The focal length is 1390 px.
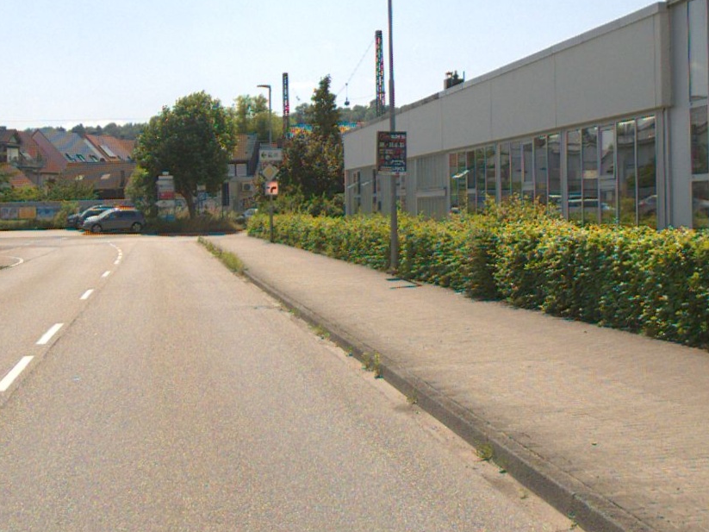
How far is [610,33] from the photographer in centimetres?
2403

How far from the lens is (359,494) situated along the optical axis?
25.1 ft

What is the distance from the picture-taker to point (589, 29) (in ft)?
81.8

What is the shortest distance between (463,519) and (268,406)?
4.12 m

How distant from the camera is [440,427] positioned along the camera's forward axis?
992 cm

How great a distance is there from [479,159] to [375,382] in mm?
22726

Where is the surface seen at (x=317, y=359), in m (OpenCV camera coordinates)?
(-0.39, 0.93, 14.67)

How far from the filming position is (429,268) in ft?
87.1

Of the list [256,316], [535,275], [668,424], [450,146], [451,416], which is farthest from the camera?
[450,146]

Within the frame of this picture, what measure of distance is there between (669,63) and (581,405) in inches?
506

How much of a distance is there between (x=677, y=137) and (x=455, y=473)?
14.5 metres

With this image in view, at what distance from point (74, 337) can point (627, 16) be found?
11.0 m

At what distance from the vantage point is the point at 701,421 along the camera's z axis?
890 centimetres

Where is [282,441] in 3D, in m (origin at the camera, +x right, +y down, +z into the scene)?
(-0.49, 1.12, 9.34)

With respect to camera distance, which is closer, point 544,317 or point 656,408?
point 656,408

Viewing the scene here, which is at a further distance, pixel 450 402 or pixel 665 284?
pixel 665 284

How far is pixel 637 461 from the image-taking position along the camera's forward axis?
779cm

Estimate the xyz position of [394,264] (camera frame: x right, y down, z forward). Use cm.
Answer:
(83, -3, 2898)

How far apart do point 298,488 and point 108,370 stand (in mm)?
6233

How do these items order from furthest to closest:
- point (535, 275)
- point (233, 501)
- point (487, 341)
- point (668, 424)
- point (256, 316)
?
point (256, 316) → point (535, 275) → point (487, 341) → point (668, 424) → point (233, 501)

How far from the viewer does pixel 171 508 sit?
285 inches

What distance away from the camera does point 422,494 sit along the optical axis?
769 centimetres

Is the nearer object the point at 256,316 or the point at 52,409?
the point at 52,409
